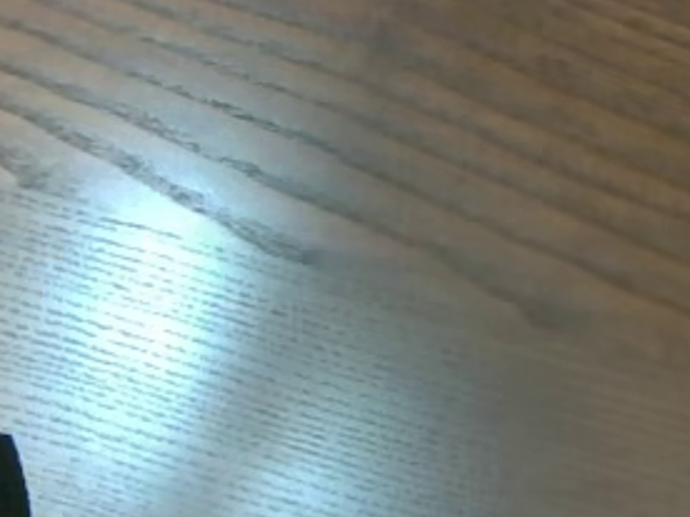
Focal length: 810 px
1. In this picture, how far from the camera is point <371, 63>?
229 mm
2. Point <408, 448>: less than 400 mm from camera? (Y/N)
Y
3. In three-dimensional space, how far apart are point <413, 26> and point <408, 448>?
139 mm
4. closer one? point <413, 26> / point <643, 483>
point <413, 26>
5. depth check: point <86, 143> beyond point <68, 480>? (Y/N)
N
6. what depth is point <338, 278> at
255 mm
